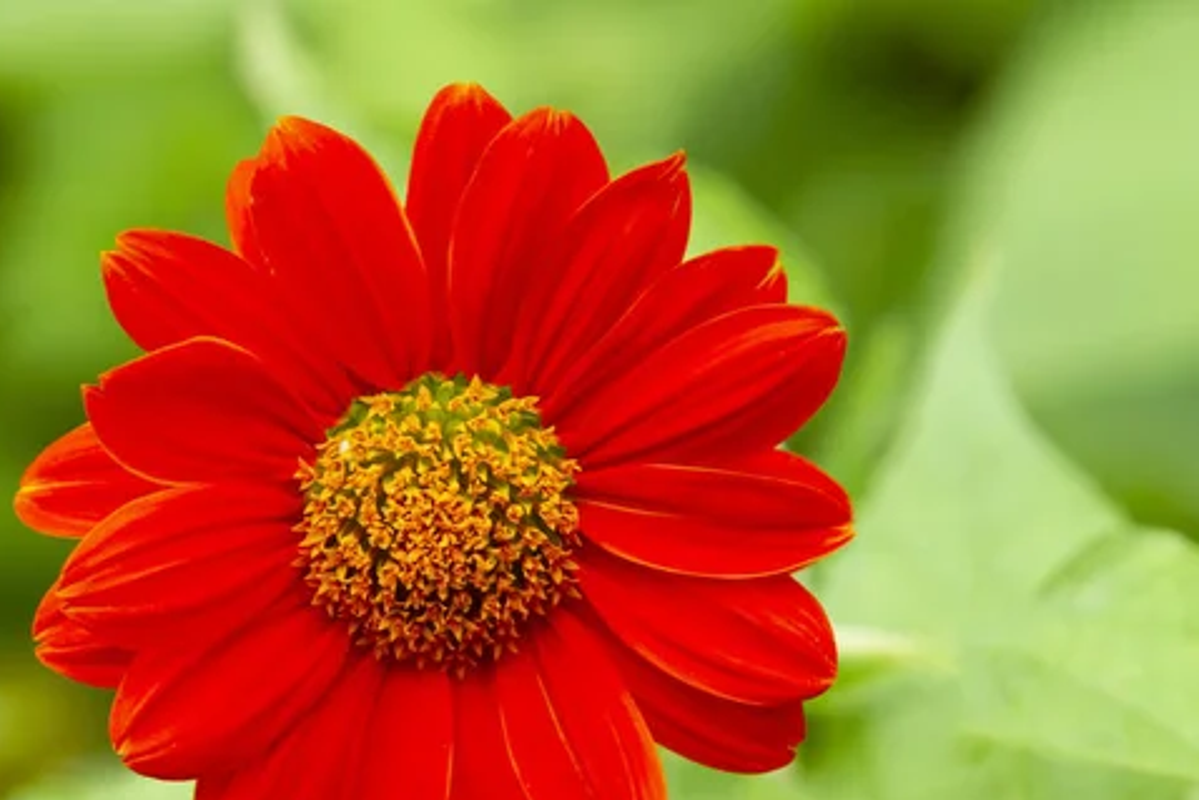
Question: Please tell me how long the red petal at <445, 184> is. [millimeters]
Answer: 24 mm

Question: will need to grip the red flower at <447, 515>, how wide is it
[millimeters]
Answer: 71 mm

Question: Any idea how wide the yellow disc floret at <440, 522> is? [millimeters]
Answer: 25 mm

